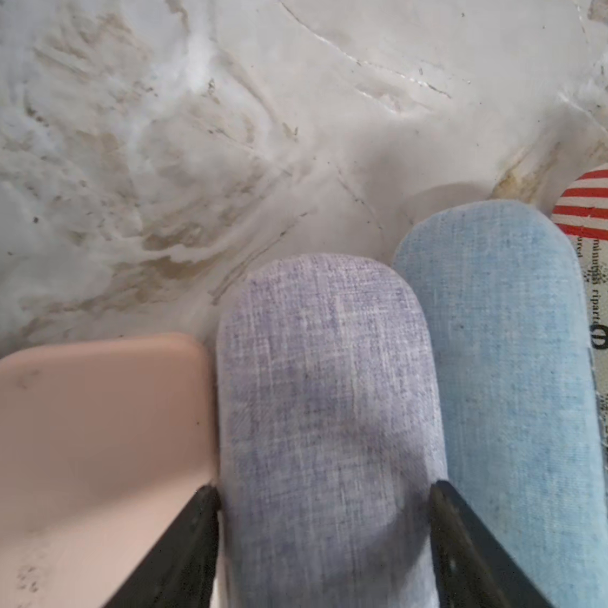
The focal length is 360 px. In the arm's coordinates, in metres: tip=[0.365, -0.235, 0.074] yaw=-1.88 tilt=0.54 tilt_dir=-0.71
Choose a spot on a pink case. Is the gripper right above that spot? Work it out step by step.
Pink case: at (94, 417)
Spot straight below the gripper: (321, 502)
Offset right in the image ≈ -0.064 m
Offset up in the image ≈ 0.017 m
Image right, in the arm's axes = (cos(yaw), sin(yaw)) = (cos(-1.88), sin(-1.88)) = (-0.304, -0.953)
Image up, in the arm's axes = (-sin(yaw), cos(yaw)) = (0.953, -0.304)
Move = offset right × image right + offset up × image up = -0.064 × (-0.304, -0.953) + 0.017 × (0.953, -0.304) = (0.036, 0.056) m
New position = tip + move = (0.365, -0.235) + (0.036, 0.056) = (0.401, -0.179) m
Length of the move = √(0.036² + 0.056²) = 0.067 m
Lined up (within 0.02 m)? 0.067 ≥ 0.02, so no
